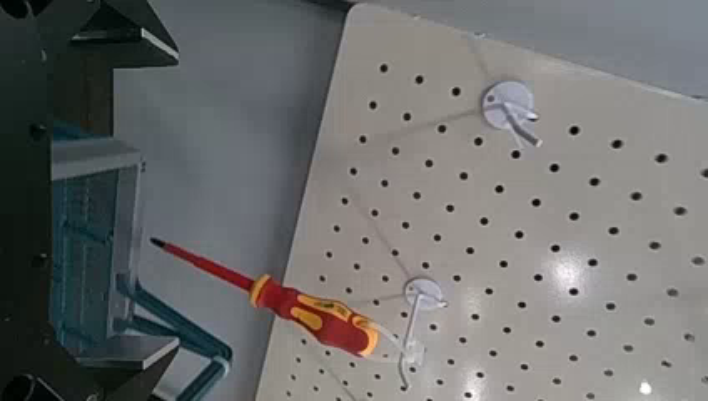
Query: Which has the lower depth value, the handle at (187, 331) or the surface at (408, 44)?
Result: the surface at (408, 44)
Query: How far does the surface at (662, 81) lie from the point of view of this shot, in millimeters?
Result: 251 millimeters
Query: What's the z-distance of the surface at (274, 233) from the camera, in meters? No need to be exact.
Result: 0.39 meters
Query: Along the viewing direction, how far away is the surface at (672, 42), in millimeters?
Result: 244 millimeters
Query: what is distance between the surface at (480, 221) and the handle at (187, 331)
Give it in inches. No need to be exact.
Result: 10 inches
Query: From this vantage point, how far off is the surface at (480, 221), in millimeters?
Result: 294 millimeters
